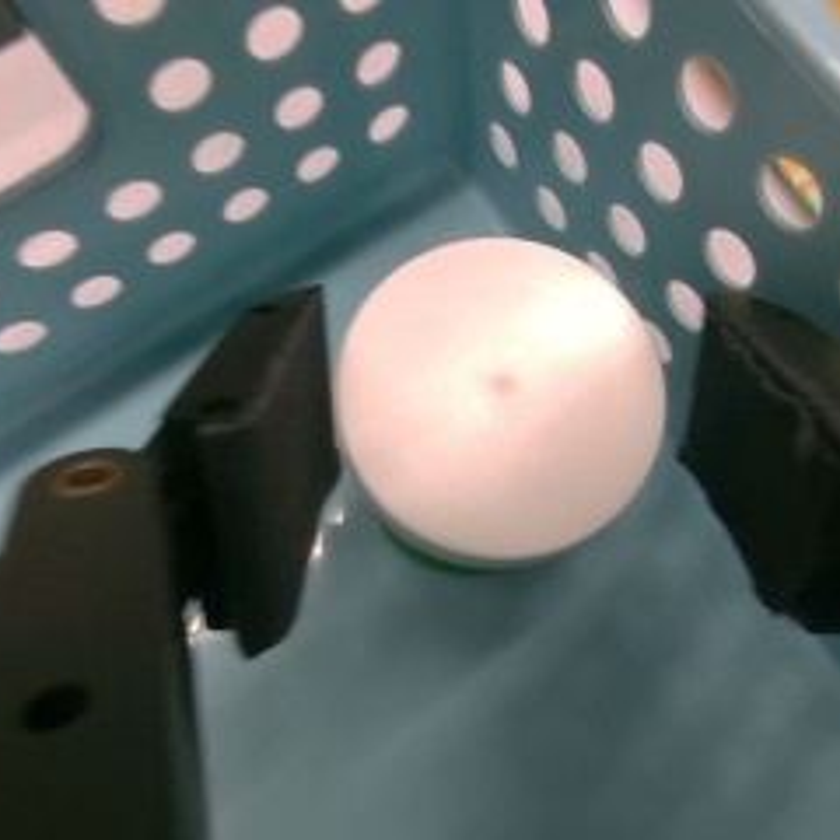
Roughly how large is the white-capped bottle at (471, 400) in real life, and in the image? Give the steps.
True size ≈ 3.9 cm
Endpoints: (337, 400), (663, 400)
Apparent size = 663 − 337 = 326 px
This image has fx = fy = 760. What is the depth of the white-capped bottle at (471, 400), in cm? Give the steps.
Depth = focal length × true size ÷ apparent size = 760 × 3.9 ÷ 326 = 9.1 cm
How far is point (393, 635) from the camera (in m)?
0.136
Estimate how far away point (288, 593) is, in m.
0.079
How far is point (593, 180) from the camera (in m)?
0.117
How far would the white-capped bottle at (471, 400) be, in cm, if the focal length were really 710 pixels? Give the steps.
Depth = focal length × true size ÷ apparent size = 710 × 3.9 ÷ 326 = 8.5 cm
